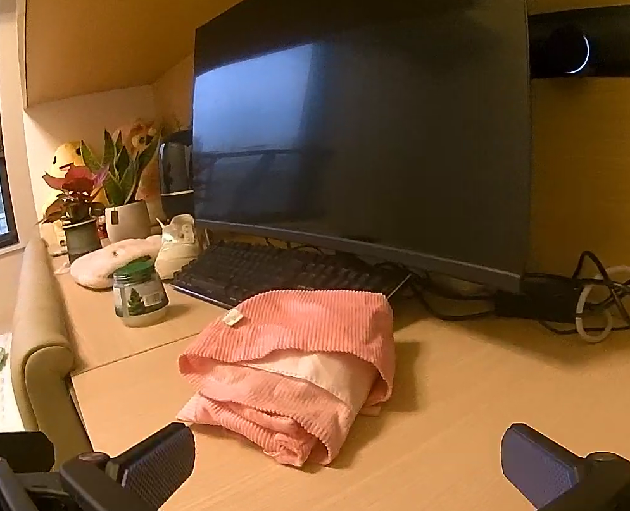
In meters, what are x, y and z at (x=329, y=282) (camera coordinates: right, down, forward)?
(0.018, 0.034, 0.595)

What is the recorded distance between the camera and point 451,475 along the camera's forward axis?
293mm

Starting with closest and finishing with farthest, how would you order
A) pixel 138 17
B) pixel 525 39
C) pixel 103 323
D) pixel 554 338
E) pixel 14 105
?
1. pixel 525 39
2. pixel 554 338
3. pixel 103 323
4. pixel 138 17
5. pixel 14 105

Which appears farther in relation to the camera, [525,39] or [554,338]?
[554,338]

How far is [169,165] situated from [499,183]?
3.145 ft

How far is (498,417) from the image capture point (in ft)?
1.150

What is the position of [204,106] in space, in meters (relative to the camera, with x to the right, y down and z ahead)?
(-0.207, -0.280, 0.841)

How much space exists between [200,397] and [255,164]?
426mm

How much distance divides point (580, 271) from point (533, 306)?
7.8cm

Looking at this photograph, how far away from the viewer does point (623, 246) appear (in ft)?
1.541

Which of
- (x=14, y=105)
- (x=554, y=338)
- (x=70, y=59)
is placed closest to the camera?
(x=554, y=338)

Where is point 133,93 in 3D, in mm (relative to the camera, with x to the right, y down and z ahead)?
(-746, -677, 1771)

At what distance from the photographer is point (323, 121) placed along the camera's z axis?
1.887 ft

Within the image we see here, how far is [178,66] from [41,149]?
0.649 metres

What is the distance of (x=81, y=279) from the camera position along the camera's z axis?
0.889 m

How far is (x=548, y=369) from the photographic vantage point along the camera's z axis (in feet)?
1.343

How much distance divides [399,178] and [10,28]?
9.267 feet

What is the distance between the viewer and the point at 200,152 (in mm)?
874

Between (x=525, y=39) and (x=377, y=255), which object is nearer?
(x=525, y=39)

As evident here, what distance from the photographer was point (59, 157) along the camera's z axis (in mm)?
1528

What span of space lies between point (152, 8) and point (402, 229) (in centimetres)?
78.2

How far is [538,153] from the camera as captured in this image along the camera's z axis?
0.549m

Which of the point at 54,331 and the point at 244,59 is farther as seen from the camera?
the point at 244,59
